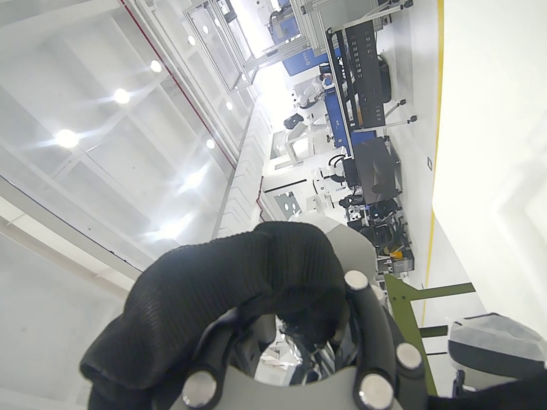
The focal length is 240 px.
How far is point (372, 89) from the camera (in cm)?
233.4
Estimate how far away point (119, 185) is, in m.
3.26
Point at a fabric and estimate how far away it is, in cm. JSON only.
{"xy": [281, 268], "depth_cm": 7.6}
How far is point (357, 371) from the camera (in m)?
0.06
